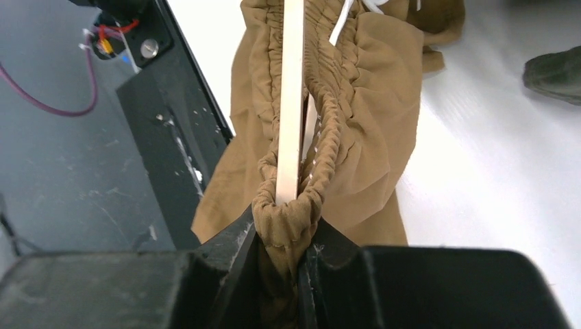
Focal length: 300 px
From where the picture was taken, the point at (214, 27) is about 41.5 cm away.
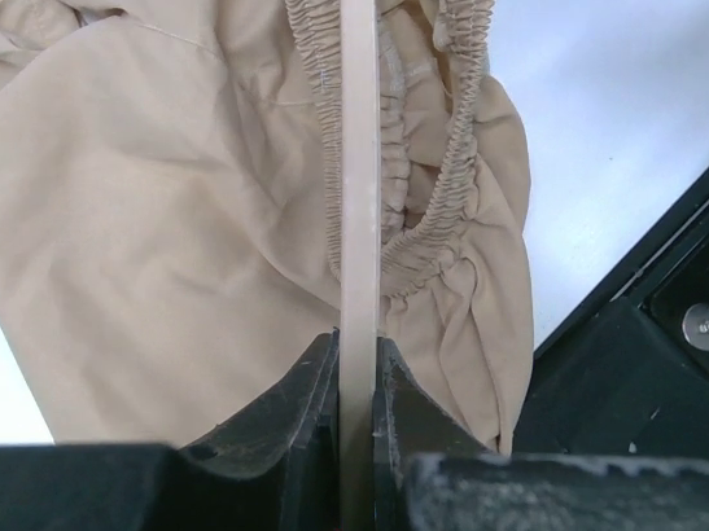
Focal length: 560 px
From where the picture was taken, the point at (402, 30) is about 32.8 cm away.
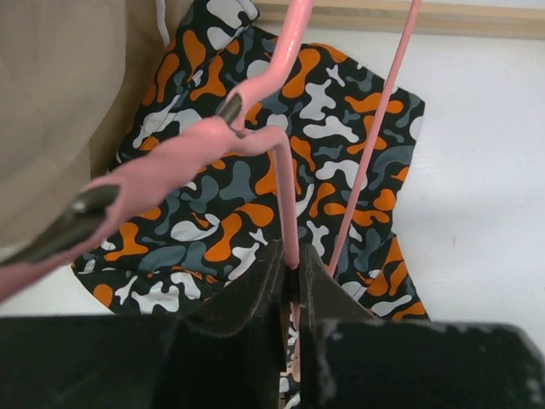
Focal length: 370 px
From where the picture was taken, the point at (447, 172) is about 42.5 cm away.
